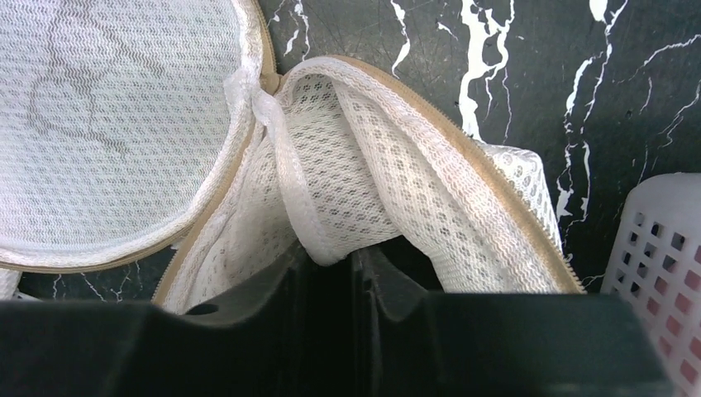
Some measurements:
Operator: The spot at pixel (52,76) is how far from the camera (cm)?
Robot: 13.9cm
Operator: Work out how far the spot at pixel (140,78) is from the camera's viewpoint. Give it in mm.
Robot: 144mm
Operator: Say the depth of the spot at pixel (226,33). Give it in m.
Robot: 0.147m
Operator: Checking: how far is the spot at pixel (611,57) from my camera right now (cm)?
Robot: 16.9cm
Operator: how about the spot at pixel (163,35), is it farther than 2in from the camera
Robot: Yes
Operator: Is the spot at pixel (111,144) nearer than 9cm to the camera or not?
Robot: No
